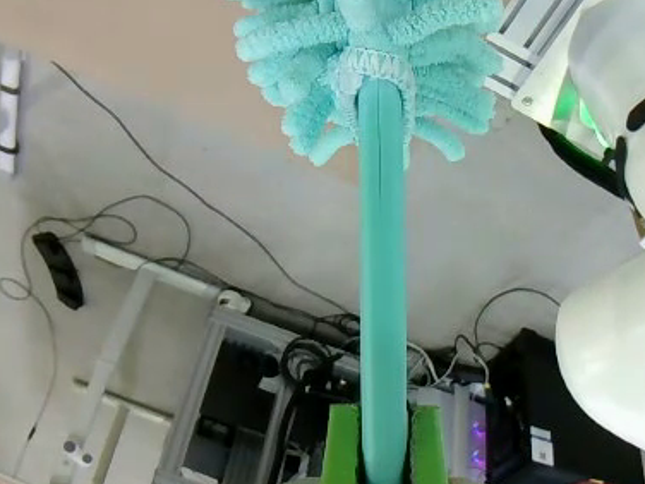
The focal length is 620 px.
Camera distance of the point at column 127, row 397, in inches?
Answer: 106.6 inches
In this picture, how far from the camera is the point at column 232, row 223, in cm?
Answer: 184.9 centimetres
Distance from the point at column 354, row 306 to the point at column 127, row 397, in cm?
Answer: 132.5 centimetres
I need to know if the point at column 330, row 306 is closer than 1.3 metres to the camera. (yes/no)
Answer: no
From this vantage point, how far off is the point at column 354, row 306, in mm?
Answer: 1997 millimetres
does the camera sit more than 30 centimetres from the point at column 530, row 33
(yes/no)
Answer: yes
